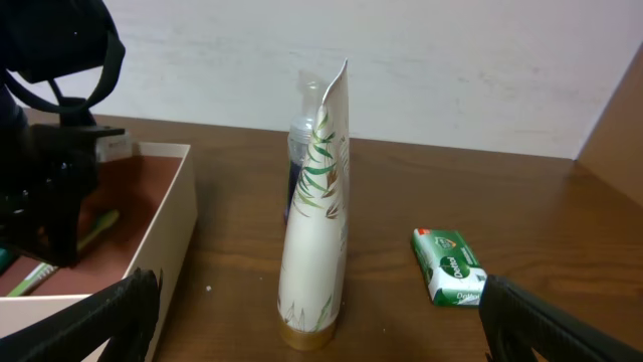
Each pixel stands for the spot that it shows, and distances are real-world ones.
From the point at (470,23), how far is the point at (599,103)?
30.4cm

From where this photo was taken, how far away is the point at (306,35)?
52.7cm

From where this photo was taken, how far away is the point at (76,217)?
27.2cm

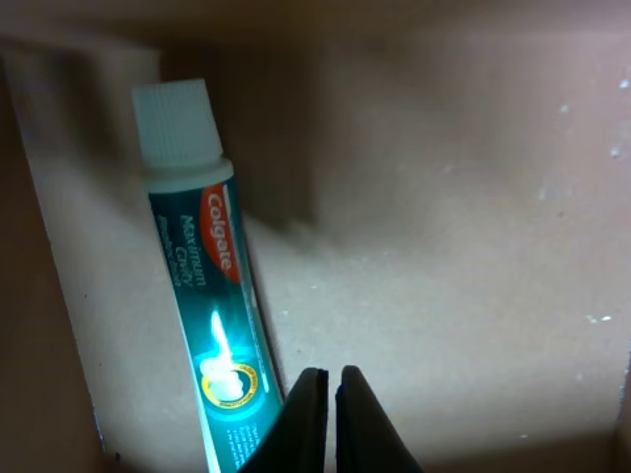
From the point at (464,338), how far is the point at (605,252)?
5.3cm

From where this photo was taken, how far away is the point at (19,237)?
10.2cm

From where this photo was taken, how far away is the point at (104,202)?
11.0cm

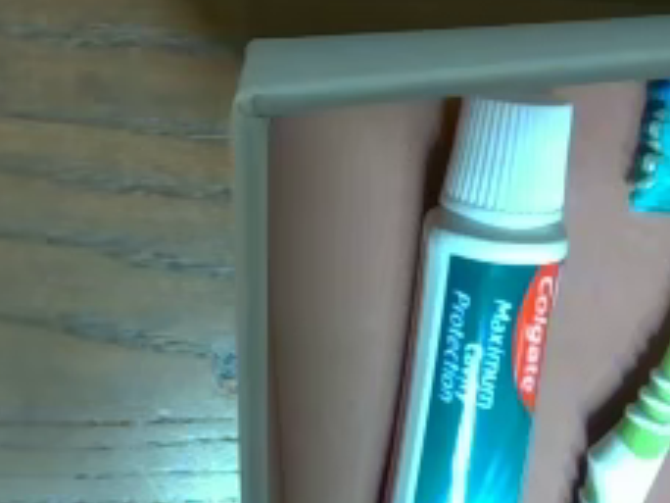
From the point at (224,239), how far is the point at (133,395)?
3.3cm

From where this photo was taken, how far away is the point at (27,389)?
16.4cm

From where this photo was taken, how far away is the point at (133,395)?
16.6cm

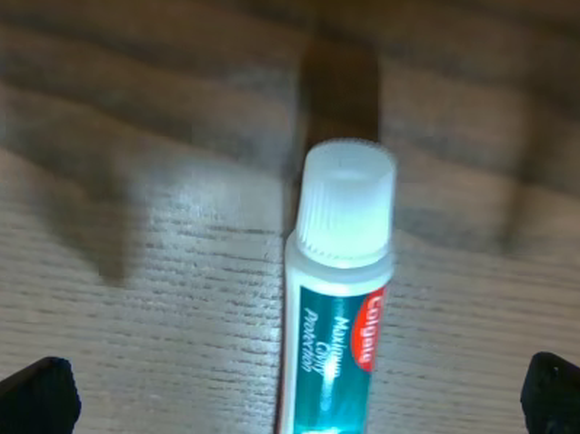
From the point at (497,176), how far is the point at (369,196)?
3.7cm

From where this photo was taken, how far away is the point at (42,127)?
9.4cm

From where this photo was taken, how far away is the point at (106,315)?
11.9cm

